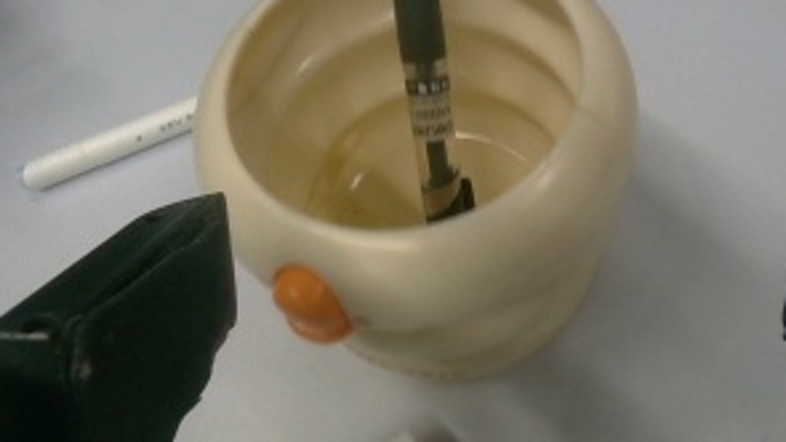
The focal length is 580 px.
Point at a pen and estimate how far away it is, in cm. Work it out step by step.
Location: (419, 38)
Endpoints: (401, 46), (443, 39)
Span in pixels = √((443 − 401)² + (46 − 39)²) = 43 px
Real span ≈ 1.0 cm
Depth = focal length × real span ÷ span in pixels = 580 × 1.0 ÷ 43 = 13.5 cm
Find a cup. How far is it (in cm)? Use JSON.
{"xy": [526, 267], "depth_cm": 11.2}
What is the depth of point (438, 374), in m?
0.181
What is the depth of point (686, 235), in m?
0.202
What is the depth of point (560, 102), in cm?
17.8
